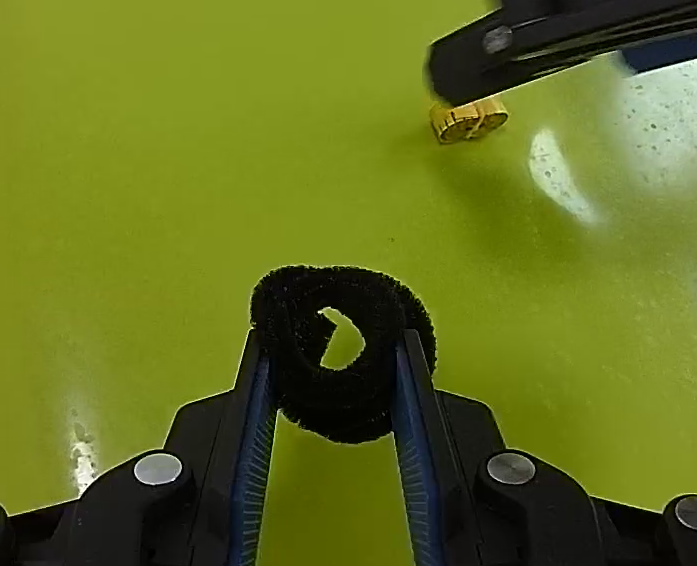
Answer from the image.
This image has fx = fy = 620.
Query: I'd like to know which is nearer the camera: the spot at pixel x=152, y=560 or the spot at pixel x=577, y=266.
Result: the spot at pixel x=152, y=560
Query: What's the depth of the spot at pixel x=447, y=122 in this frame, in cm?
Result: around 21.9 centimetres
Query: What is the depth value of the glossy lime-green tabletop at x=167, y=26, in cm?
Result: around 22.6 centimetres
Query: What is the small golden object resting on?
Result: The shiny yellow-green surface
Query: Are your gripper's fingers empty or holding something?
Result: They are holding something.
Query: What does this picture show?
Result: A gripper with blue-lined fingers holds a fuzzy black coil over a shiny yellow-green surface, with another dark mechanical arm and a small golden object near the top right.
Query: Is the spot at pixel x=674, y=292 at less than 44 centimetres from the camera?
Result: yes
